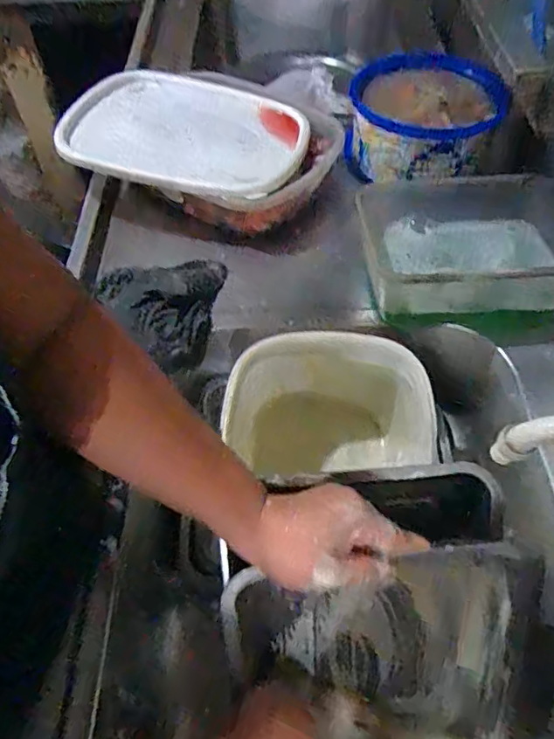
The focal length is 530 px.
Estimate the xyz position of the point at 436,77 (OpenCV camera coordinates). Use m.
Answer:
(0.242, -0.444, 0.809)

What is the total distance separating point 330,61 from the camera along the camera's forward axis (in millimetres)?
1105

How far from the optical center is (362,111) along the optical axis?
76.5cm

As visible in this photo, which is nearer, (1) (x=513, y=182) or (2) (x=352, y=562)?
(2) (x=352, y=562)

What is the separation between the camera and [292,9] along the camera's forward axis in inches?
46.78

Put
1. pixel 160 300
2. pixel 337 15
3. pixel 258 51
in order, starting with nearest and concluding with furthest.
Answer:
pixel 160 300
pixel 337 15
pixel 258 51

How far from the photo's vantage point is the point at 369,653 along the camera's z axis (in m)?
0.514

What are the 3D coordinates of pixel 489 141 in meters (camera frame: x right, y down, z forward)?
(0.277, -0.296, 0.693)

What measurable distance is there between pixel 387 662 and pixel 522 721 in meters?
0.176

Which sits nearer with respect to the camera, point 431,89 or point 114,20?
point 431,89

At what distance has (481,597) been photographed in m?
0.488

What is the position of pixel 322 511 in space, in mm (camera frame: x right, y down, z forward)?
(34, 104, 390)

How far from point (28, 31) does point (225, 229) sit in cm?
109.9

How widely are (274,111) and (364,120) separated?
14.6 cm

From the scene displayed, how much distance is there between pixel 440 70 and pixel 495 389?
49.7 cm

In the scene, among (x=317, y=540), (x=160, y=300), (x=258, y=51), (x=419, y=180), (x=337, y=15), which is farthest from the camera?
(x=258, y=51)

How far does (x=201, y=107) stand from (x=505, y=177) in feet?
1.497

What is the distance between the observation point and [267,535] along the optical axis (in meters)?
0.392

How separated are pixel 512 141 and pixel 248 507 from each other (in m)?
0.578

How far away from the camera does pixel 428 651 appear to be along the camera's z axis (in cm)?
51.1

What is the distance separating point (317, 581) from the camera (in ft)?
1.261

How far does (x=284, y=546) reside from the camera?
1.277ft
